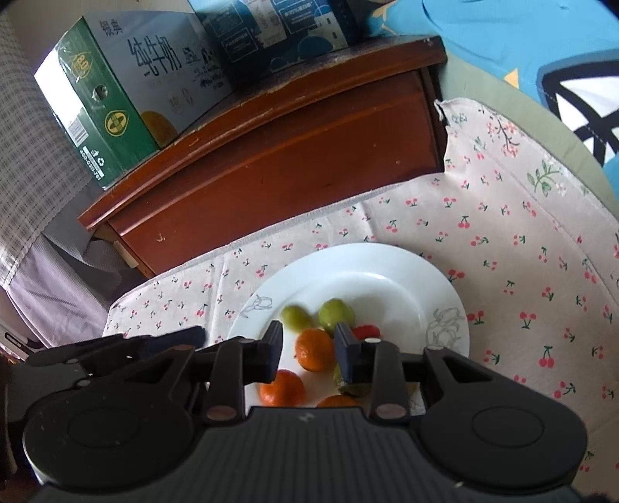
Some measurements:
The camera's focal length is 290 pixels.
How far is pixel (421, 45) from pixel (141, 317), in cm?

49.9 cm

closest to cam between pixel (141, 317) and pixel (243, 96)?

pixel (243, 96)

Where along the depth axis is pixel (98, 128), counting from the camera, in cm?

23.6 cm

Along the viewing direction, how far away is pixel (318, 149), in cm?

29.8 cm

How distant is pixel (231, 385) from pixel (243, 96), in cm?

32.7 cm

